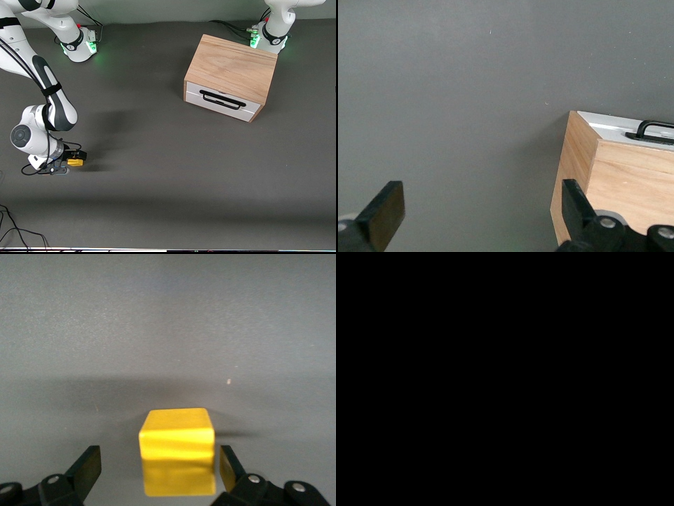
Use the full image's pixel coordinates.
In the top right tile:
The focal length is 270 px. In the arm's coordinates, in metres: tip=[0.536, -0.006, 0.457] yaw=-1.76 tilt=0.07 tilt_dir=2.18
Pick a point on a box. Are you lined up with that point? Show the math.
Box: pixel (639, 184)
Spot straight below the gripper: (506, 93)
Gap right in the picture ≈ 0.213 m
Gap up in the picture ≈ -0.119 m
Picture right, in the arm's axes = (cos(yaw), sin(yaw)) = (cos(-1.76), sin(-1.76)) = (-0.188, -0.982)
Picture up, in the arm's axes = (-sin(yaw), cos(yaw)) = (0.982, -0.188)
Move = gap right × picture right + gap up × picture up = 0.213 × (-0.188, -0.982) + (-0.119) × (0.982, -0.188) = (-0.157, -0.187) m
Goal = tip + move = (0.536, -0.006) + (-0.157, -0.187) = (0.379, -0.193) m
Length of the move = √((-0.157)² + (-0.187)²) = 0.244 m
Lined up (within 0.02 m)? 0.244 ≥ 0.02, so no
